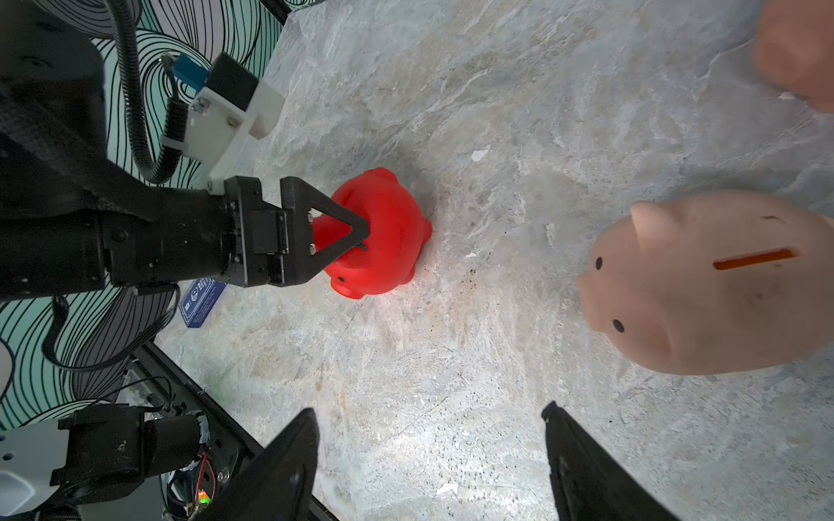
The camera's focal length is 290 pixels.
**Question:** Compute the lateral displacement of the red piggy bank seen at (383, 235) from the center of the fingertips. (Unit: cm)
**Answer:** left 4.0 centimetres

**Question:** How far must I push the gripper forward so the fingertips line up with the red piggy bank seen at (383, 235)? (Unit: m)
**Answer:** 0.190 metres

